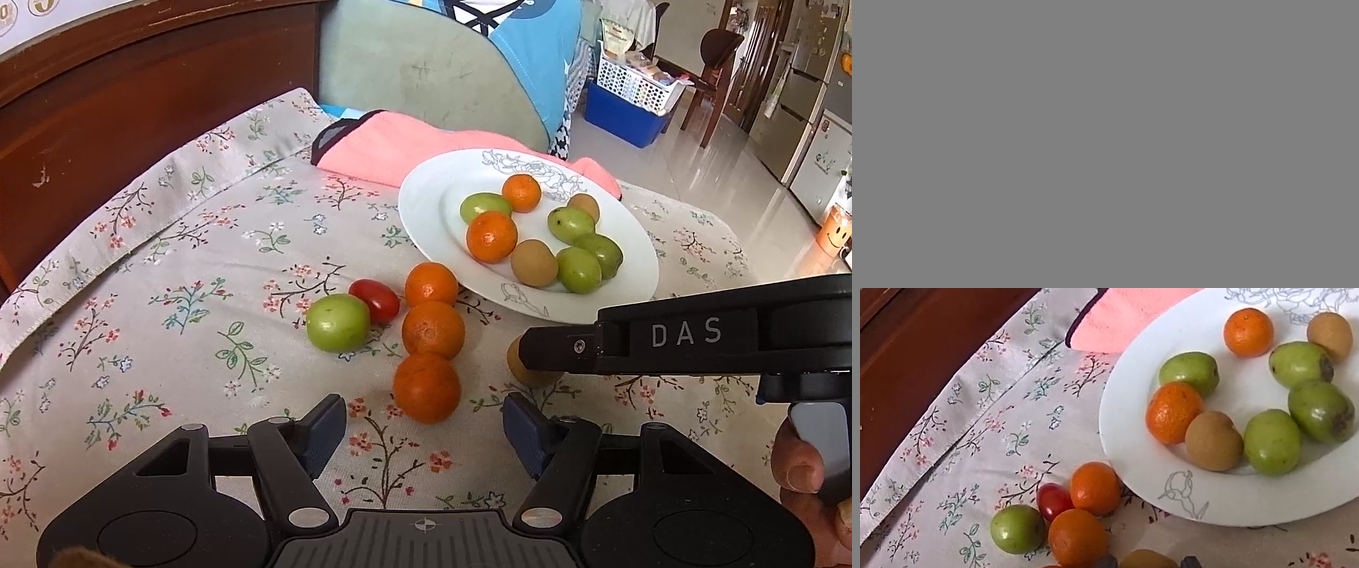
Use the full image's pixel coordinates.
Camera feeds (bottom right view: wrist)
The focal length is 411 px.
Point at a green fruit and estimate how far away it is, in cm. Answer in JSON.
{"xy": [1018, 529], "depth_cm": 22.3}
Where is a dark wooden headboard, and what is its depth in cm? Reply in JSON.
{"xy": [933, 293], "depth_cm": 35.0}
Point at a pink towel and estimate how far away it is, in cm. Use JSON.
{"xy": [1152, 293], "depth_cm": 32.2}
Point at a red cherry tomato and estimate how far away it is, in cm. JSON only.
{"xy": [1053, 499], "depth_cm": 23.4}
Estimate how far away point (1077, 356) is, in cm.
36.6
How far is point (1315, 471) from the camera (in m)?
0.177
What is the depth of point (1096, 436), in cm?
27.6
